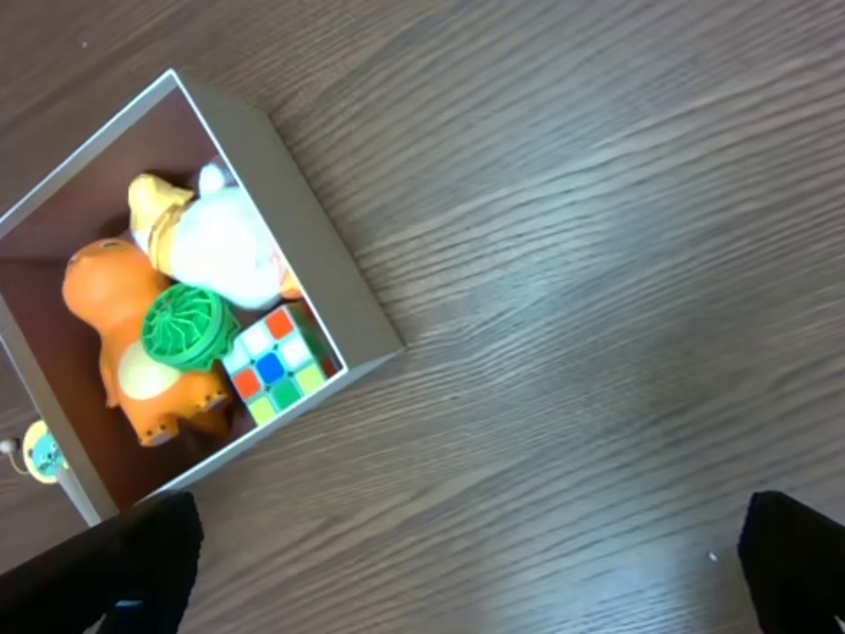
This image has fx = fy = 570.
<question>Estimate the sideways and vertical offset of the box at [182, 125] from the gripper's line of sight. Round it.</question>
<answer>left 17 cm and up 3 cm</answer>
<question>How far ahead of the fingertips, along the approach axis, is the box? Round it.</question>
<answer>29 cm</answer>
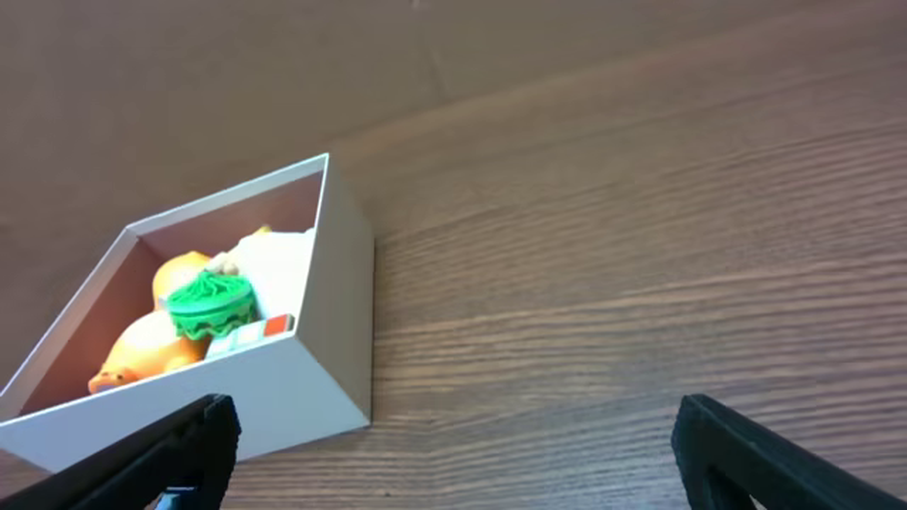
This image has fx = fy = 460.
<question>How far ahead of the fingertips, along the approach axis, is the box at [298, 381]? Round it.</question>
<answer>12 cm</answer>
